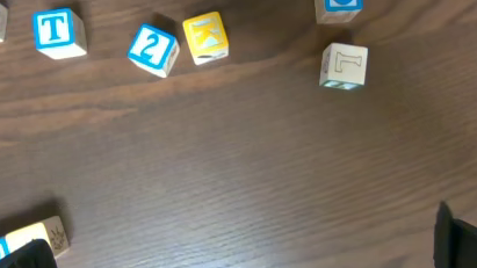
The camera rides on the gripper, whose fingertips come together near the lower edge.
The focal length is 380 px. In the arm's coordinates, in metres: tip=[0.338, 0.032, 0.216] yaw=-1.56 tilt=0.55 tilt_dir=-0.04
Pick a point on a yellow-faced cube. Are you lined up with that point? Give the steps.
Yellow-faced cube: at (202, 28)
Where the gripper would land: (229, 199)
Offset right in the image ≈ -0.023 m
Offset up in the image ≈ 0.135 m
Image right, in the arm's axes = (cos(yaw), sin(yaw)) = (cos(-1.56), sin(-1.56)) = (0.011, -1.000)
Image up, in the arm's axes = (-sin(yaw), cos(yaw)) = (1.000, 0.011)
Move = offset right × image right + offset up × image up = -0.023 × (0.011, -1.000) + 0.135 × (1.000, 0.011) = (0.135, 0.024) m
Goal = tip + move = (0.338, 0.032) + (0.135, 0.024) = (0.473, 0.056) m
Distance to move = √(0.135² + 0.024²) = 0.137 m
Lined up (within 0.02 m)? 0.137 ≥ 0.02, so no
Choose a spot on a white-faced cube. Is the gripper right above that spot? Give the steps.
White-faced cube: at (153, 50)
Where the gripper would land: (229, 199)
Offset right in the image ≈ -0.060 m
Offset up in the image ≈ 0.117 m
Image right, in the arm's axes = (cos(yaw), sin(yaw)) = (cos(-1.56), sin(-1.56)) = (0.011, -1.000)
Image up, in the arm's axes = (-sin(yaw), cos(yaw)) = (1.000, 0.011)
Move = offset right × image right + offset up × image up = -0.060 × (0.011, -1.000) + 0.117 × (1.000, 0.011) = (0.116, 0.061) m
Goal = tip + move = (0.338, 0.032) + (0.116, 0.061) = (0.454, 0.093) m
Distance to move = √(0.116² + 0.061²) = 0.131 m
Lined up (within 0.02 m)? 0.131 ≥ 0.02, so no
